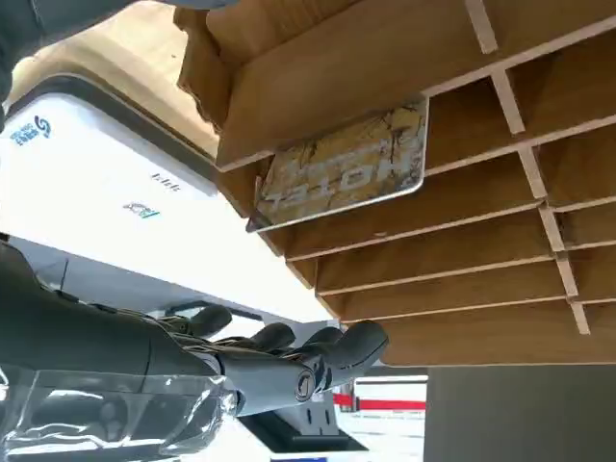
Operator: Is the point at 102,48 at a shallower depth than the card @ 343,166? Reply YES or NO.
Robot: NO
